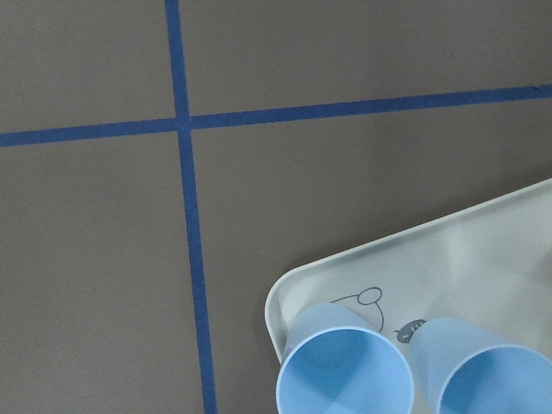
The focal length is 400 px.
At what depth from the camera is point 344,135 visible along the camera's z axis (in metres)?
0.298

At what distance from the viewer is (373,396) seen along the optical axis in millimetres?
256

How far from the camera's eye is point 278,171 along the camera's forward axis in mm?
298

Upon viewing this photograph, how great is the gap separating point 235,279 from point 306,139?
0.387 feet

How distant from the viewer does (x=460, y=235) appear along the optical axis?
0.301 m

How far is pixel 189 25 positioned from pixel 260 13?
0.053m

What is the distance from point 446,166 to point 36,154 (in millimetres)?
304

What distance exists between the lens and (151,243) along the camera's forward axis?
299 mm

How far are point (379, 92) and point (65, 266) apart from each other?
10.49 inches

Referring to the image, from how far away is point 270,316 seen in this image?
0.293 meters

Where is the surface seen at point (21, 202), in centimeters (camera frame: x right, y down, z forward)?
(-18.8, -0.5, 29.6)

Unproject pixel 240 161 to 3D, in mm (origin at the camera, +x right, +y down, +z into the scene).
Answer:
(-27, -35, 297)

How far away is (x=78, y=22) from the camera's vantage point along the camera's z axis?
0.953ft

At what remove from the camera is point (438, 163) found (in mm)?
300

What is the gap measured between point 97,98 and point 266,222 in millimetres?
154

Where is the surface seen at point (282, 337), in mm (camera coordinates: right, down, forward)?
(4, 96, 300)

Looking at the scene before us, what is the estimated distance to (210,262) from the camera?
0.987 ft

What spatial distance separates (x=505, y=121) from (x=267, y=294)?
0.221 m
